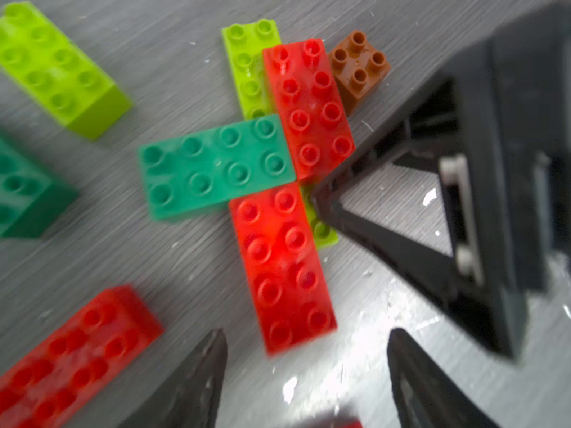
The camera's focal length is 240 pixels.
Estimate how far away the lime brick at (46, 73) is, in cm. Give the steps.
Physical span ≈ 3.1 cm
Edges: (28, 93), (74, 44)
Span in the image = √((74 - 28)² + (93 - 44)²) = 67 px
Depth = focal length × physical span / span in the image = 240 × 3.1 / 67 = 11.1 cm
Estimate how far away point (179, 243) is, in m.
0.134
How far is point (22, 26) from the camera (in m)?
0.118
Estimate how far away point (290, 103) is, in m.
0.113
